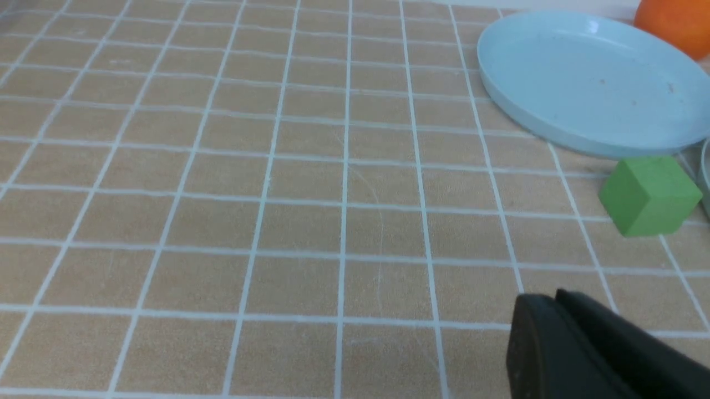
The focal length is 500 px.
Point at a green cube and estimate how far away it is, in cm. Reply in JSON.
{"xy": [648, 194], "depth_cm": 26.7}
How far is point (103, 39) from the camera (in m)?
0.367
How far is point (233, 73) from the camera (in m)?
0.356
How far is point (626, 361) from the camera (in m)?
0.089
